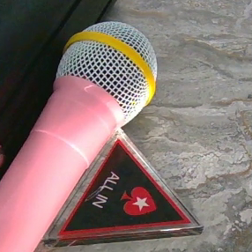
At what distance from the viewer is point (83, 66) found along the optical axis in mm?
161

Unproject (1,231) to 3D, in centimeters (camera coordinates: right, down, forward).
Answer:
(-4.7, 4.0, 13.0)

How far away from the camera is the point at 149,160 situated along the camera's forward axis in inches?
7.13

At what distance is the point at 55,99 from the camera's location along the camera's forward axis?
16.1 centimetres

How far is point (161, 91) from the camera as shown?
0.213m

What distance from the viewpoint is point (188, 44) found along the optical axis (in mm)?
242

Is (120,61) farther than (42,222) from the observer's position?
Yes

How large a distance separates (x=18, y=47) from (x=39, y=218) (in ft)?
0.247

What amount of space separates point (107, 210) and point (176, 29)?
0.499 ft

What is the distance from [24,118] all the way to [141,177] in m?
0.063

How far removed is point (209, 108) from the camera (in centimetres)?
20.3

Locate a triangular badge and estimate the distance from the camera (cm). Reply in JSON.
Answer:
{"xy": [122, 198], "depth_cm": 16.0}

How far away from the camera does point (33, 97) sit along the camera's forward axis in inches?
6.75

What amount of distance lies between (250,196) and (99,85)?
0.300 ft

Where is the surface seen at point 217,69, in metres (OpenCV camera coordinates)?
(0.060, -0.037, 0.224)

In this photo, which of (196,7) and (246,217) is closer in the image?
(246,217)

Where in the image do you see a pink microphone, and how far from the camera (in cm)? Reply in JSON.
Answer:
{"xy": [51, 185], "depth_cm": 14.4}

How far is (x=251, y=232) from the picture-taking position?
15.4 centimetres

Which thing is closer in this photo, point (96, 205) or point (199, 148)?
point (96, 205)
